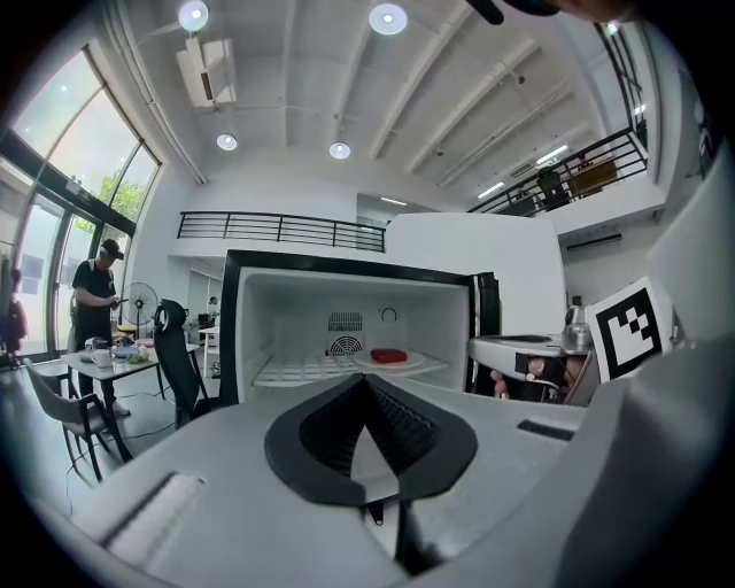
line length the point at [285, 144] to the white plate at [415, 361] (centimeters): 584
line length the point at [411, 317] to the point at [276, 332] (centimeters): 34
line length the point at [302, 192] to the point at [361, 224] (centimeters): 187
line length the point at [279, 169] to the point at [409, 144] (centimeters): 378
farthest of the white plate at [415, 361] and the point at [279, 169]: point at [279, 169]
measured depth of the point at [276, 332] (centimeters): 37
